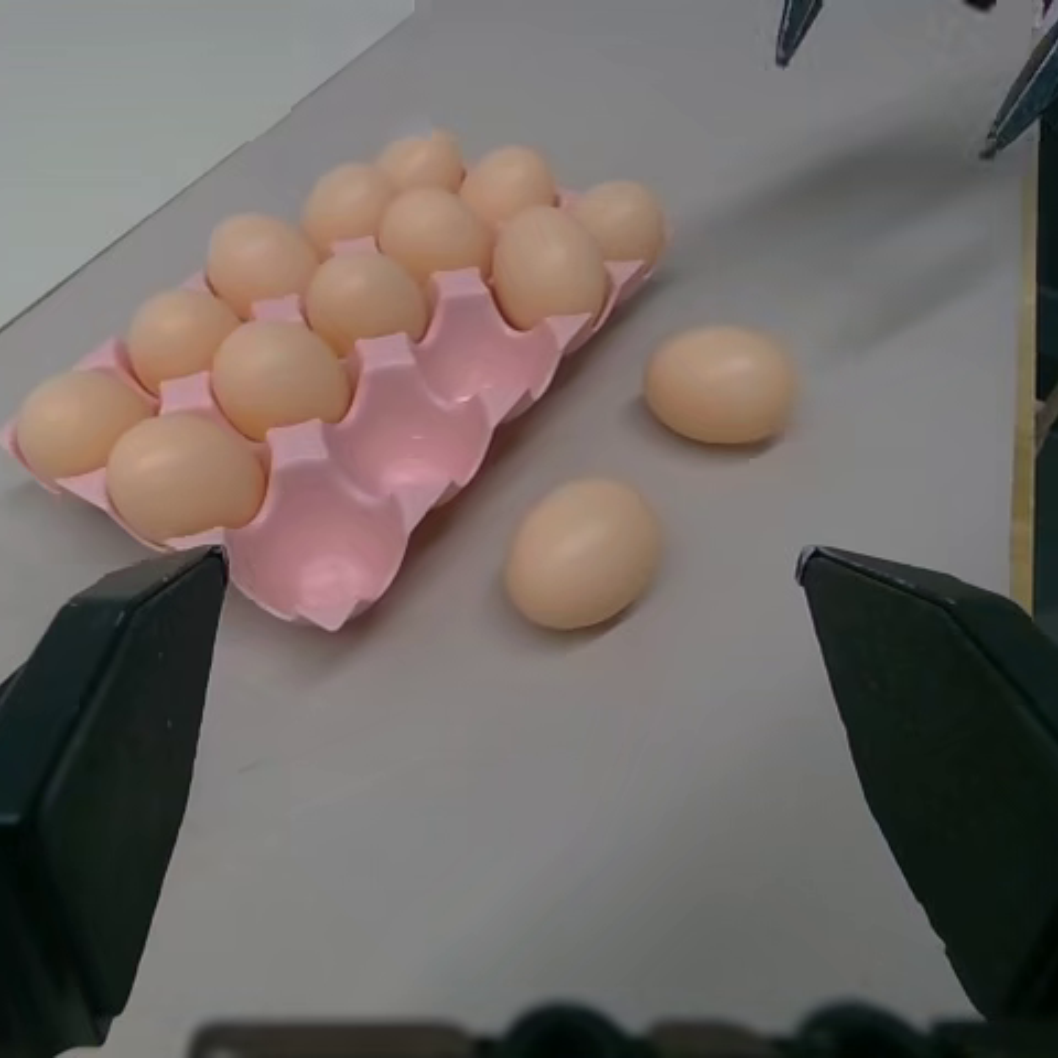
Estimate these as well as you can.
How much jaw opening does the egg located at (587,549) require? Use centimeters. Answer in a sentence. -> To grasp the egg located at (587,549), the gripper must open about 4.5 cm.
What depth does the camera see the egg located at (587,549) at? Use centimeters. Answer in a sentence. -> From the lens, the egg located at (587,549) is about 21.9 cm away.
